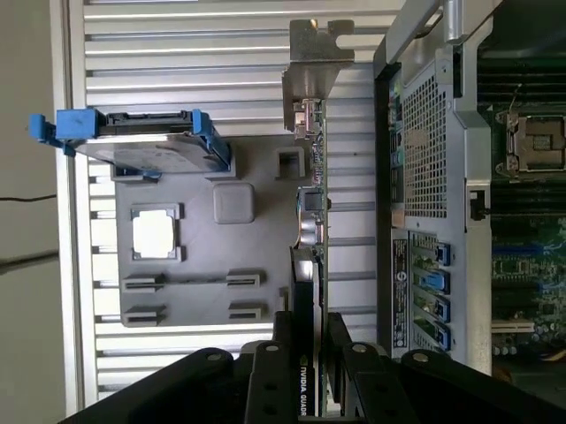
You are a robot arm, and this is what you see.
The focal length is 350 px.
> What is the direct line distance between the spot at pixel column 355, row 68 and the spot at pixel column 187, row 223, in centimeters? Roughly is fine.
About 26 centimeters
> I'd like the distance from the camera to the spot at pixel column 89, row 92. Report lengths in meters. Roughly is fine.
About 0.39 meters
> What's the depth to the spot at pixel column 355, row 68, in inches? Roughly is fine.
About 15 inches
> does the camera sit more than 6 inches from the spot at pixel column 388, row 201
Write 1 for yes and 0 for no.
1
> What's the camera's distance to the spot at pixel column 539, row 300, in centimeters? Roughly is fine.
About 38 centimeters
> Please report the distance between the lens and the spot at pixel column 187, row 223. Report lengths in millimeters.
About 384 millimeters
